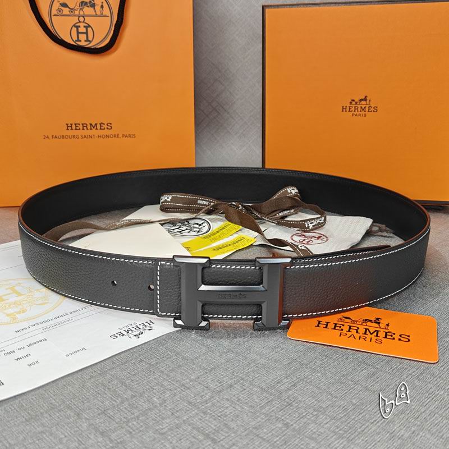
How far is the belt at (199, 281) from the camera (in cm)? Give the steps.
Edges: (20, 247), (427, 247)
Real size ≈ 34.8 cm
Size in the image = 427 − 20 = 407 px
Focal length ≈ 540 px
Depth = focal length × real size ÷ size in the image = 540 × 34.8 ÷ 407 = 46.2 cm
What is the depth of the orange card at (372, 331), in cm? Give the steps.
Edges: (291, 323), (438, 345)
Real size ≈ 9.4 cm
Size in the image = √((438 − 291)² + (345 − 323)²) = 149 px
Depth = focal length × real size ÷ size in the image = 540 × 9.4 ÷ 149 = 34.1 cm
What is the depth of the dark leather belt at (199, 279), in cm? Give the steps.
Edges: (20, 248), (426, 248)
Real size ≈ 34.7 cm
Size in the image = 426 − 20 = 406 px
Depth = focal length × real size ÷ size in the image = 540 × 34.7 ÷ 406 = 46.2 cm
